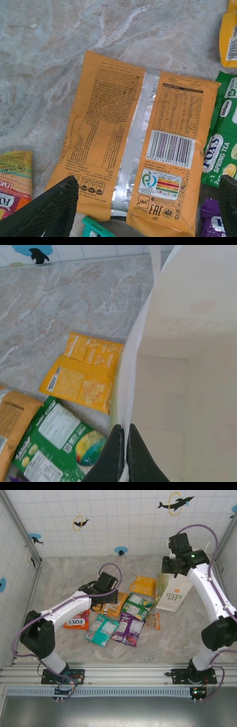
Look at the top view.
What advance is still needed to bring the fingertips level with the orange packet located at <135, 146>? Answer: About 8.6 cm.
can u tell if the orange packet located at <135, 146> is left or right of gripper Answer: Left.
